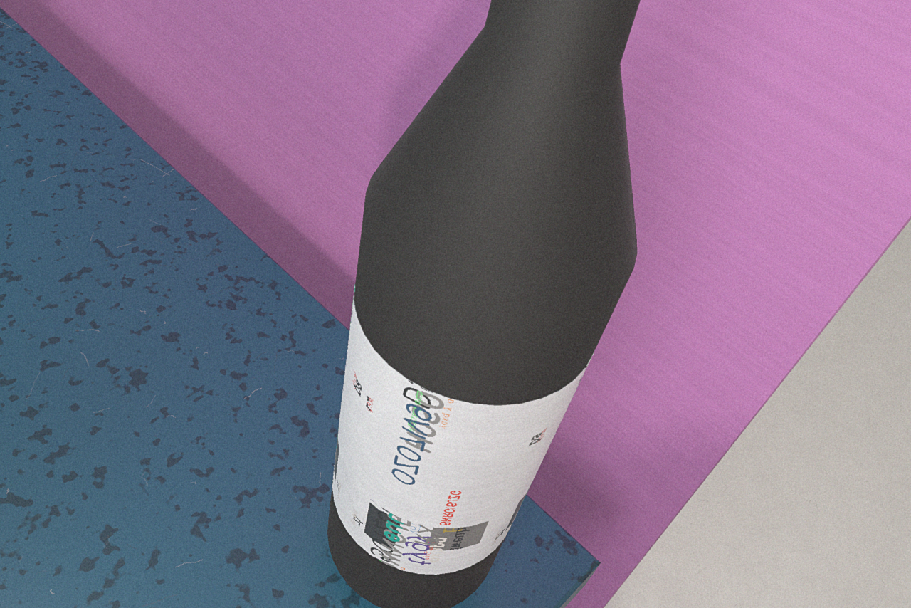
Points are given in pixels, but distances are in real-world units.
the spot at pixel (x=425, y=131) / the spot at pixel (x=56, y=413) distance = 26.0 cm
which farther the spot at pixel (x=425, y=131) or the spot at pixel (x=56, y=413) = The spot at pixel (x=56, y=413)
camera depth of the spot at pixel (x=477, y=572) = 31.0 cm
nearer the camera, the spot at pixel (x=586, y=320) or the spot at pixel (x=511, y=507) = The spot at pixel (x=586, y=320)
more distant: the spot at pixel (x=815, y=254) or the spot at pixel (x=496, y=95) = The spot at pixel (x=815, y=254)
